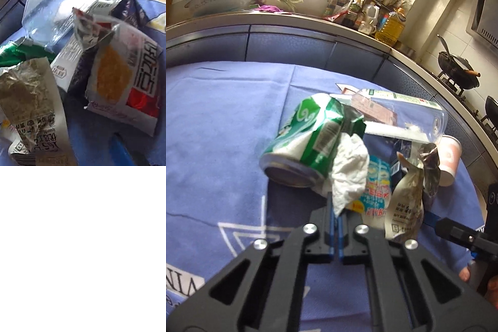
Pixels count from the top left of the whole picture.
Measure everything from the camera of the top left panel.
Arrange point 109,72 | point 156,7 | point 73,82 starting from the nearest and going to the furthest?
point 109,72, point 73,82, point 156,7

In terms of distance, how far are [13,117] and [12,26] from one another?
2.206 feet

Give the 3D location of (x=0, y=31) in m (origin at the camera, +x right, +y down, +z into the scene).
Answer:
(-0.372, -0.246, 0.677)

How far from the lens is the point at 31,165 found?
129 mm

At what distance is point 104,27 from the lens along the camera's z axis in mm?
115

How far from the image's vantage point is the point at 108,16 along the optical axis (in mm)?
131

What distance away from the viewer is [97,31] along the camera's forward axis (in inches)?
4.48

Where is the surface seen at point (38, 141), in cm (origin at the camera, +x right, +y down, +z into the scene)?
(-3.4, 4.6, 12.3)

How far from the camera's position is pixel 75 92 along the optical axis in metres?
0.127

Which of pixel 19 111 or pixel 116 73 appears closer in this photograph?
pixel 116 73

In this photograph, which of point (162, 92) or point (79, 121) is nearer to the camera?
point (162, 92)

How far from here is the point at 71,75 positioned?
12.9cm

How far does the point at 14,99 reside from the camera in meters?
0.130

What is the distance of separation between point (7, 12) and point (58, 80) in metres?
0.658

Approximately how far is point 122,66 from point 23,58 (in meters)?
0.149

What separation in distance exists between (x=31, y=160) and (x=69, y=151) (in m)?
0.039

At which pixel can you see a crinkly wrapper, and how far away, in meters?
[38, 118], 0.125 meters

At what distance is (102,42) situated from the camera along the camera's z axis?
0.365 ft
